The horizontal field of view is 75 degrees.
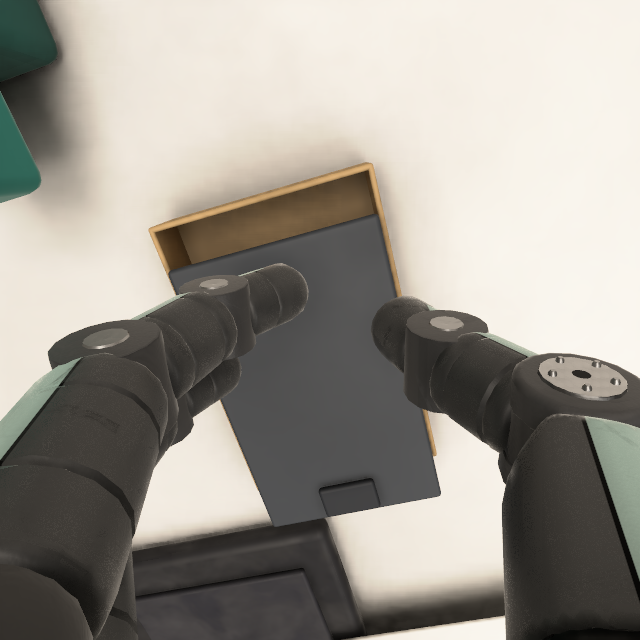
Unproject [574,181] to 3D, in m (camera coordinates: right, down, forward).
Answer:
(0.143, -0.078, 0.234)

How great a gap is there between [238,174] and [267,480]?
0.617 ft

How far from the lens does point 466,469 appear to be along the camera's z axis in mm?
308

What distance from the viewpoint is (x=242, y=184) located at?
241 millimetres

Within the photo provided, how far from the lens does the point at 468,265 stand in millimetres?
253

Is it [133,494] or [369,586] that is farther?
[369,586]

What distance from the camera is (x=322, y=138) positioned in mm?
230

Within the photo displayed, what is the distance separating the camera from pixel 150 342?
0.09m

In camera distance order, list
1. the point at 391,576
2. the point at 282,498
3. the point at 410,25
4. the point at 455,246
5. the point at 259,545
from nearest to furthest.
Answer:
the point at 410,25
the point at 455,246
the point at 282,498
the point at 259,545
the point at 391,576

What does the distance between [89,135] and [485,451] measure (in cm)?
32.5

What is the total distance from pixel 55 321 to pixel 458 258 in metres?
0.26

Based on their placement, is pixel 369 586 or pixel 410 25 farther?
pixel 369 586

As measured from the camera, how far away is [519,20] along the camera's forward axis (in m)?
0.21

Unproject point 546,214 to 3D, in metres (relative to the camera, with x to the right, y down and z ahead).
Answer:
(0.131, -0.061, 0.241)

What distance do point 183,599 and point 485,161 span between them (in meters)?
0.38

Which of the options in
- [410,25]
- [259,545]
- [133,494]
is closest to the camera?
[133,494]

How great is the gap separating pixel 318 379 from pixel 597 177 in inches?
7.59

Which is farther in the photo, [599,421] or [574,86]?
[574,86]

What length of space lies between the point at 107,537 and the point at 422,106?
0.24 m

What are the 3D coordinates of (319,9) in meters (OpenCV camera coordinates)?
(0.000, -0.155, 0.209)

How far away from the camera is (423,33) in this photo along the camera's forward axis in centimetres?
21.1

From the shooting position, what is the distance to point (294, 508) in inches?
10.79

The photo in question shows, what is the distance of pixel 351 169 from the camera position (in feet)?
0.67
